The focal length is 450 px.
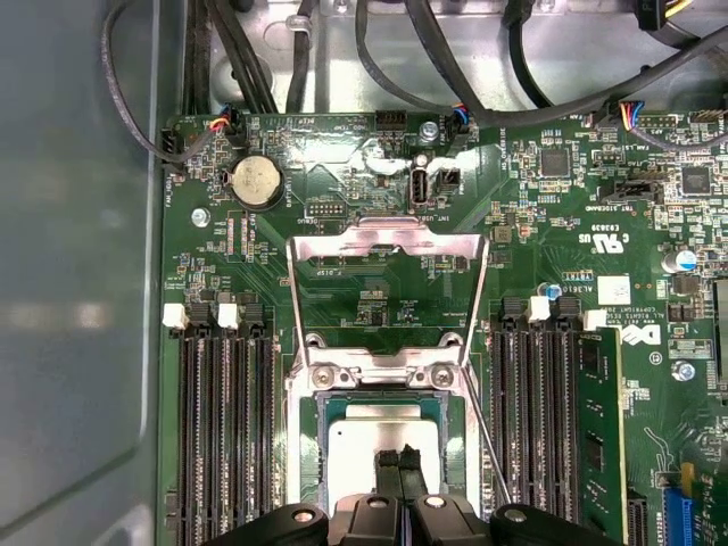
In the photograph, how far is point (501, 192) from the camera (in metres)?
0.18

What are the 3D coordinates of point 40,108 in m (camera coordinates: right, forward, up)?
(-0.087, 0.121, 0.046)

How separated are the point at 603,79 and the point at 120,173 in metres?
0.21

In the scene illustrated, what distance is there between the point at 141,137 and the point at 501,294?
0.15m

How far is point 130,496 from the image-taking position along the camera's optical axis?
0.535ft

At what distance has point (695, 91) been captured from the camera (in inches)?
7.86

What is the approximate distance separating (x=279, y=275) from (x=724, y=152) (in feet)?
0.62

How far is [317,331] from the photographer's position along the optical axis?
0.18 m

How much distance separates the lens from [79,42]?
137 millimetres

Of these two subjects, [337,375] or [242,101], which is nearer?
[337,375]

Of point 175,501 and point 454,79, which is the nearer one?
point 454,79

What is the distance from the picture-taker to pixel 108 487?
15.0 cm

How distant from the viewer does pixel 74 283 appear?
13.4cm

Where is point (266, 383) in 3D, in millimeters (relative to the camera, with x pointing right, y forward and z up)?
(-38, 179, -41)

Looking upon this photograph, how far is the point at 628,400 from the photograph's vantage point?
179mm

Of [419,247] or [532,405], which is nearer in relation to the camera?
[419,247]

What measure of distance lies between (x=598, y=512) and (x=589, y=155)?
0.14 meters
